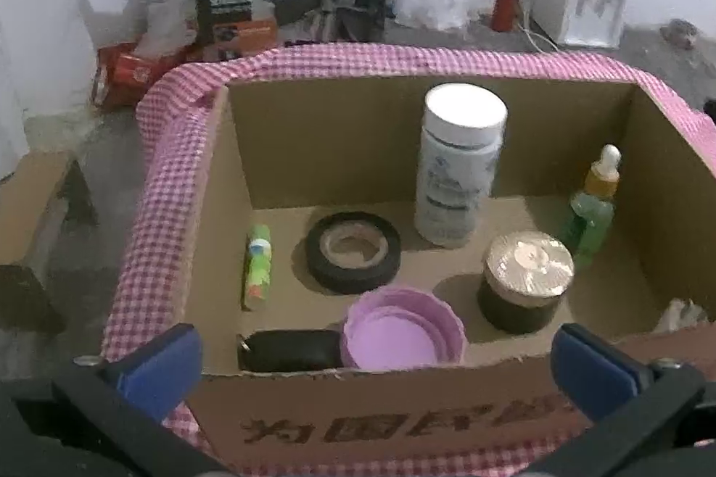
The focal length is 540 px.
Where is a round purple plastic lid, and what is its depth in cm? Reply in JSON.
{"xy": [403, 336], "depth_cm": 34.5}
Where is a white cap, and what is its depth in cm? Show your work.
Location: (464, 115)
Opposite edges: (425, 110), (505, 119)
Apparent span = √((505 - 425)² + (119 - 110)²) = 81 px
Actual span ≈ 5.3 cm
Depth = focal length · actual span / apparent span = 540 · 5.3 / 81 = 35.3 cm
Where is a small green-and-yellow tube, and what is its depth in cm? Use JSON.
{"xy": [257, 264], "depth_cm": 36.9}
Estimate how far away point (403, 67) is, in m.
0.56
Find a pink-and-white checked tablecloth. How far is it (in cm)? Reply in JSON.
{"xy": [155, 172], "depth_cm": 43.7}
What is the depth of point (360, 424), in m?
0.23
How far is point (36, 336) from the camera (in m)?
0.81
